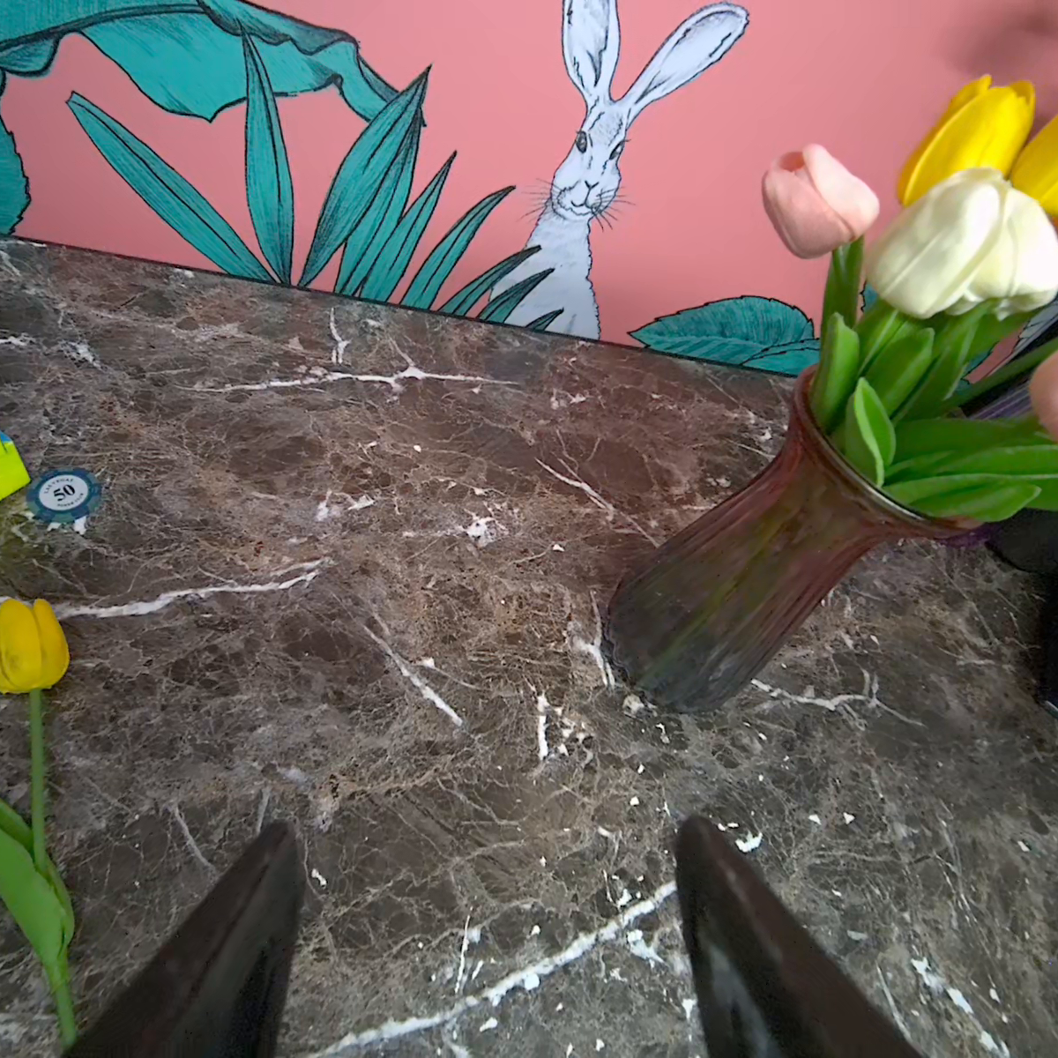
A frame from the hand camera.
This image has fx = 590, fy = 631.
### Which half of the picture (right or left) would you mask so that the tulip located at (824, 207) stays visible?
left

### In standard image pixel coordinates, would the check x(the green leaf located at (160, 185)) < x(the tulip located at (824, 207)) pass?
yes

### Suppose the lens faces south horizontally: is the green leaf located at (160, 185) more to the west or east of the image centre?
east

### If a ripple spread out evenly in all directions from the camera, which object would it pass first, the tulip located at (824, 207) or the green leaf located at (160, 185)?
the tulip

